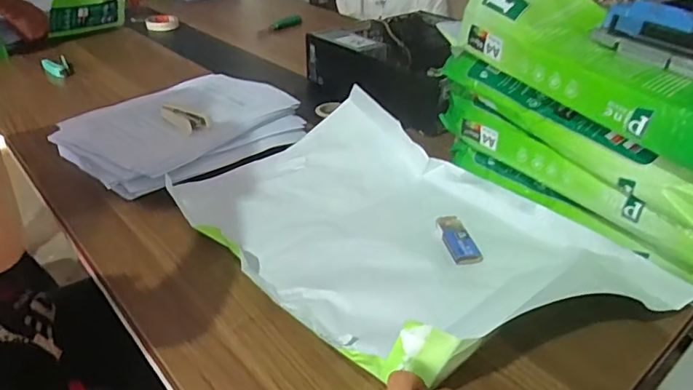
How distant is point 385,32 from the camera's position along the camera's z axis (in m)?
1.186

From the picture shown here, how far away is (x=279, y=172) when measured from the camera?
2.385ft

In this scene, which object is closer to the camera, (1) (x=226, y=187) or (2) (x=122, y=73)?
(1) (x=226, y=187)

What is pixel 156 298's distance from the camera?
547 millimetres

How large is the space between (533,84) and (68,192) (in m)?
0.629

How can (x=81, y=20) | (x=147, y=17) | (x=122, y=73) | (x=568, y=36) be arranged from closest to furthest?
(x=568, y=36), (x=122, y=73), (x=81, y=20), (x=147, y=17)

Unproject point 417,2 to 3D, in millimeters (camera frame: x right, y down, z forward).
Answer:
(247, -669, 1794)

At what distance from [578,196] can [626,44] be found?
0.170 m

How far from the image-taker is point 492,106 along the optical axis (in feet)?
2.122

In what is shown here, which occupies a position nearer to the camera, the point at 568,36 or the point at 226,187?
the point at 568,36

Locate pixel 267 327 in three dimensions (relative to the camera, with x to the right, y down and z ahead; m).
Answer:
(-0.078, 0.131, 0.512)

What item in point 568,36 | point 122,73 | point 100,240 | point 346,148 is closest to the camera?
point 568,36

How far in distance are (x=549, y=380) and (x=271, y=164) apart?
443 mm

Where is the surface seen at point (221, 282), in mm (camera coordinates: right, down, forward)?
(-138, 97, 569)

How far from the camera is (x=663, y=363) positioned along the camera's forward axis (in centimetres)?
47.6

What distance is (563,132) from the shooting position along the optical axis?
0.567 m

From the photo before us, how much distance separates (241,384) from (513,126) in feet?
1.396

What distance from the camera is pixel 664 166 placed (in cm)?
48.7

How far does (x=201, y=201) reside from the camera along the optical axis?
0.643 meters

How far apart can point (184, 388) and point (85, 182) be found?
0.422 metres

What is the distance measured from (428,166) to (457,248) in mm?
169

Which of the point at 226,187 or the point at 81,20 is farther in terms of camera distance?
the point at 81,20

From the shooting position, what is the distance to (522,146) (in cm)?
63.1
